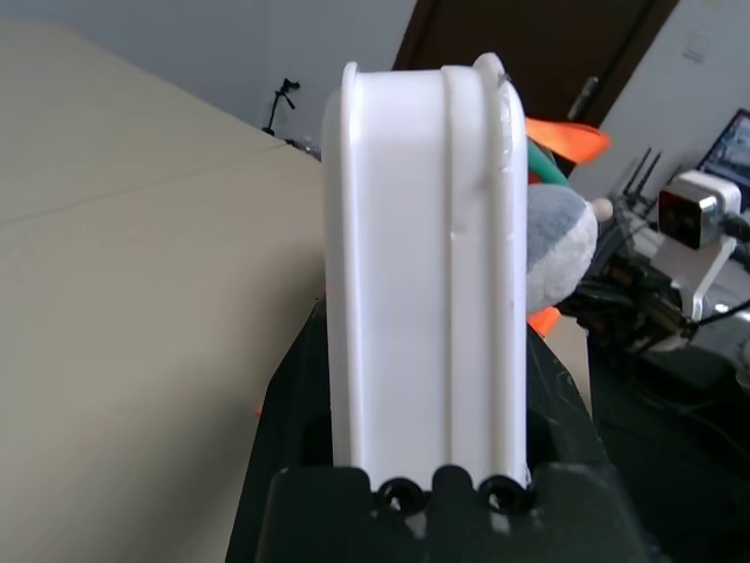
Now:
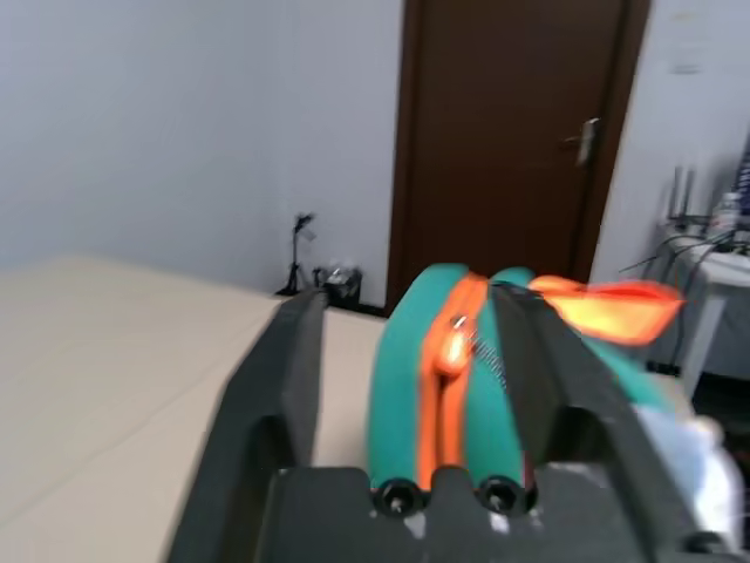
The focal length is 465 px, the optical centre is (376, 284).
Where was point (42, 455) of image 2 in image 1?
[54, 179]
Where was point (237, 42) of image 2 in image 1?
out of view
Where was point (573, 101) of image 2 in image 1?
[585, 52]
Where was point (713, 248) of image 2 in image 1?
[646, 224]
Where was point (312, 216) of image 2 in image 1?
[298, 85]
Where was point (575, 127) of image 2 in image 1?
[581, 79]
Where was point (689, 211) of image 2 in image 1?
[643, 192]
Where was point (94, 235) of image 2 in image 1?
[71, 19]
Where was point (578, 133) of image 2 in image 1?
[580, 86]
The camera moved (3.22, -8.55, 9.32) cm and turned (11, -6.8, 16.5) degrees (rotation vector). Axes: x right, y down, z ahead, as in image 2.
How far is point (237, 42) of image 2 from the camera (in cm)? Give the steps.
Match in image 1: out of view, so can't triangulate
Estimated depth: about 202.0 cm
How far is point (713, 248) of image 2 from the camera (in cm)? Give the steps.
Match in image 1: (646, 224)
Lens distortion: small
Without the rotation = (646, 224) rotated by (-11, 6.8, -16.5) degrees = (700, 225)
Disparity in y = 225 - 248 = -23 px
Pixels from centre = 225 - 284 = -59 px
Depth = (focal length * move down - pixels from centre * move ahead) / disparity = (465 * (-8.55) - (-59) * 9.32) / (-23) = (-3975.75 - (-549.88)) / (-23) = -3425.87 / (-23) = 149.0 cm
